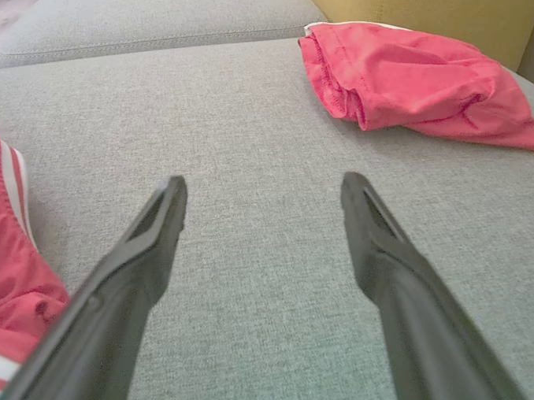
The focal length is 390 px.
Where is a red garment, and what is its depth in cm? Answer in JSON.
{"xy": [395, 75], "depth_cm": 28.5}
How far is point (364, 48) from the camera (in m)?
0.30
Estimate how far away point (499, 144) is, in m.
0.27
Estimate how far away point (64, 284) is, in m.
0.19
